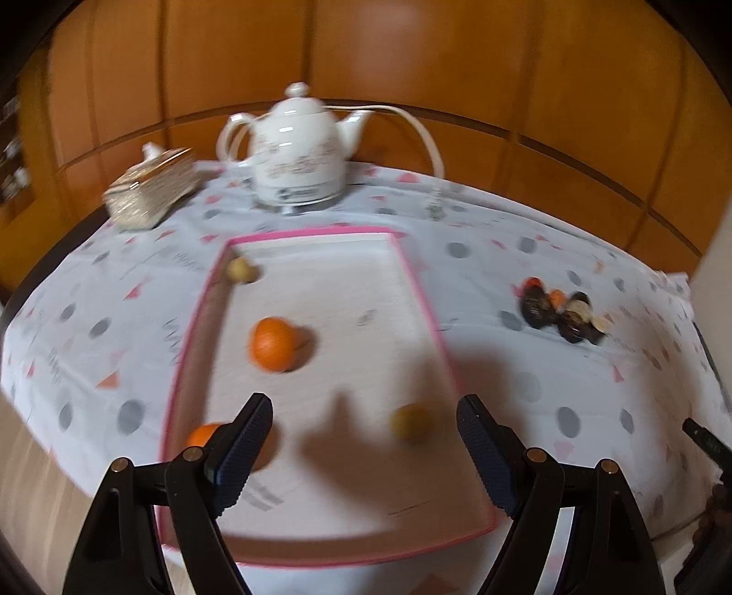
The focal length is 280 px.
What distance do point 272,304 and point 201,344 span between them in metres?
0.08

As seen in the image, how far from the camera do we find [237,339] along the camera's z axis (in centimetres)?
21.8

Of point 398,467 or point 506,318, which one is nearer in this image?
point 398,467

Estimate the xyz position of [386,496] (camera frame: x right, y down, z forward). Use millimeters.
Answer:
(14, 106, 144)

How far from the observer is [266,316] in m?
0.24

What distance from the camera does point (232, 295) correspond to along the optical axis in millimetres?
255

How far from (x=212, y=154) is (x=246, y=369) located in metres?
0.56

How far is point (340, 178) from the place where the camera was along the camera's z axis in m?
0.39

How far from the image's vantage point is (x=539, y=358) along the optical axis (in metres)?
0.23

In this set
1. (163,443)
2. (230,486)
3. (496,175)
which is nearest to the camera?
(230,486)

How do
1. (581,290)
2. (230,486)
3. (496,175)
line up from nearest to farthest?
(230,486) → (581,290) → (496,175)

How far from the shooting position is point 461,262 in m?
0.32

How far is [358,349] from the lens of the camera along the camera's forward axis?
22.0 centimetres

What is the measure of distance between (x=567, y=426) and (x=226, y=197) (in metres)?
0.56

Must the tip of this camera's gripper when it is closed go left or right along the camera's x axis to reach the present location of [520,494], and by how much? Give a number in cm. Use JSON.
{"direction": "right", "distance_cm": 4.3}

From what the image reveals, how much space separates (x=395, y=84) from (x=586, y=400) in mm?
522

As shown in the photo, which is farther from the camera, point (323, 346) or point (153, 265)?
point (153, 265)

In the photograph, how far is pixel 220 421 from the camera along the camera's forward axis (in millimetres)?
168

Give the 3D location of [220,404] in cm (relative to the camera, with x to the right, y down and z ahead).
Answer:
(-10.2, 6.1, 17.6)

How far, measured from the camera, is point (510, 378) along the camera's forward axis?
212 millimetres

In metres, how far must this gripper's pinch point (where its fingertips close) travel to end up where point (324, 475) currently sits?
0.07

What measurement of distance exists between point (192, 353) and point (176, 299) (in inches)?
4.17

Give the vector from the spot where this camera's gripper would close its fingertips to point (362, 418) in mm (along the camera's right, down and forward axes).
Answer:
(0, 31, 50)

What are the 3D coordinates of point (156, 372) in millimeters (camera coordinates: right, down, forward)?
(-174, 45, 187)

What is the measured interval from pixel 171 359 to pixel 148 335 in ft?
0.16

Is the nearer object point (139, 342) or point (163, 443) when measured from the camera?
point (163, 443)

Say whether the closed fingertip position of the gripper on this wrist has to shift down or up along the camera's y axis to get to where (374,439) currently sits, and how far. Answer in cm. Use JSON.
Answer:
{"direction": "down", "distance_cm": 4.3}
